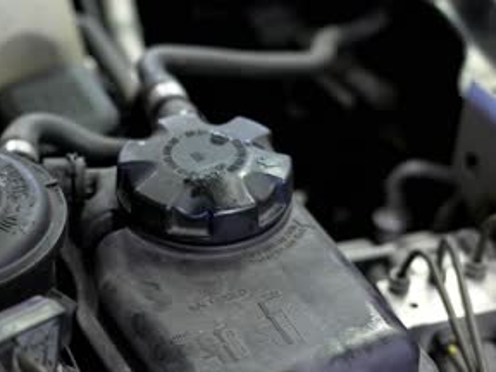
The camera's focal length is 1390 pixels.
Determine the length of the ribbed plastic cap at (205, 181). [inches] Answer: 2.7 inches
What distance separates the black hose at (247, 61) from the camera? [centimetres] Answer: 76.4 centimetres
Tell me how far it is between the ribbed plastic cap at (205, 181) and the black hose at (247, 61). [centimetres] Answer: 23.2 centimetres
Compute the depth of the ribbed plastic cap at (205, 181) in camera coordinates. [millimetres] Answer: 548 millimetres
